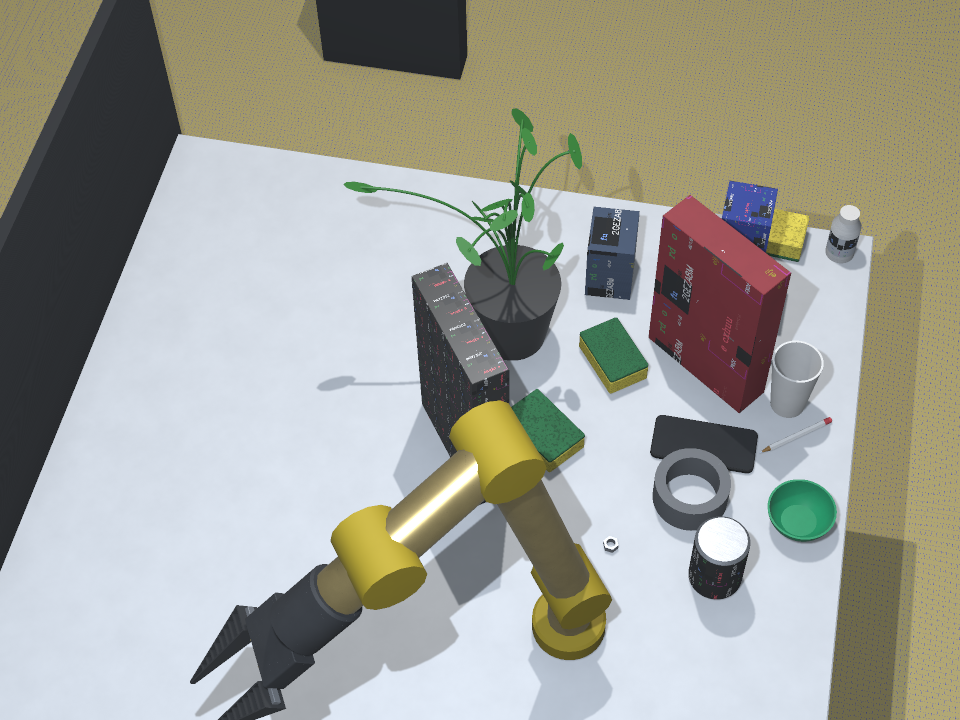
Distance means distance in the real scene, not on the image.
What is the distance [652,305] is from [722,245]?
0.231 meters

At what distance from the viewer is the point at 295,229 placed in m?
2.679

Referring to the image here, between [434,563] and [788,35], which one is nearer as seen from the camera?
[434,563]

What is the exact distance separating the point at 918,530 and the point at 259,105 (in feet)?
5.841

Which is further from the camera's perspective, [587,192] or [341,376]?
[587,192]

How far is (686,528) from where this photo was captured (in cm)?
235.8

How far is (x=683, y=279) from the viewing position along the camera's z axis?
2363 mm

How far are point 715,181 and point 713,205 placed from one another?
2.76 inches

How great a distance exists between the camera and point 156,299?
8.547 ft

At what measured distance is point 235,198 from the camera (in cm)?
271.7

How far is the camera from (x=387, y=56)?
392.9 centimetres

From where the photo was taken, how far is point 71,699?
223.4 centimetres

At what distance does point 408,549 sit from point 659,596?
2.109ft

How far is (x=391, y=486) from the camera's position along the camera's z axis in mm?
2410

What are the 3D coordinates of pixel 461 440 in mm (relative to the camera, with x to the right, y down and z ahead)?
(-20, 86, 1794)

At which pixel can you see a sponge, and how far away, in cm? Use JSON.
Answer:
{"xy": [613, 355], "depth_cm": 248.7}

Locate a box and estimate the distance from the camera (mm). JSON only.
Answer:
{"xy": [611, 253], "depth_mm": 2499}

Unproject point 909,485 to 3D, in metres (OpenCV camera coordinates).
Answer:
(0.851, 0.249, 3.314)
